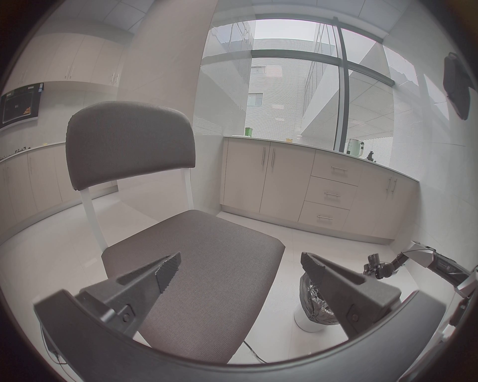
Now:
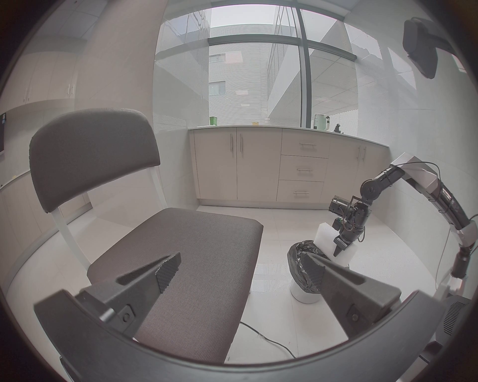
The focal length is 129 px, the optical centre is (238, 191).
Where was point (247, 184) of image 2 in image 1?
[272, 199]
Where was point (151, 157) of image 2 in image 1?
[188, 159]
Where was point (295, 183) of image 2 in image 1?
[320, 206]
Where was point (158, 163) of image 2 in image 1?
[193, 166]
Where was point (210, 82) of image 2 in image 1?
[249, 93]
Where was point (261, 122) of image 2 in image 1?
[294, 139]
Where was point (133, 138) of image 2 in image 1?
[173, 138]
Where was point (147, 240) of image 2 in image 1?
[170, 237]
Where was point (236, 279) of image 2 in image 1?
[252, 295]
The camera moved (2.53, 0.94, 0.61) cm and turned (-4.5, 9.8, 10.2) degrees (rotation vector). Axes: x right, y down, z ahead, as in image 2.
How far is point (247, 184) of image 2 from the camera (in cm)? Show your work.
In image 1: (272, 199)
Lens distortion: small
Corrected for the turn = (272, 199) rotated by (4.5, -9.8, -10.2) degrees = (249, 185)
Disparity in x = 249 - 247 = 2 px, too small to triangulate
Depth by eye ≈ 117.5 cm
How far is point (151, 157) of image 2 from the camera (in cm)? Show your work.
In image 1: (188, 159)
Lens distortion: too large to triangulate
Depth by eye ≈ 38.1 cm
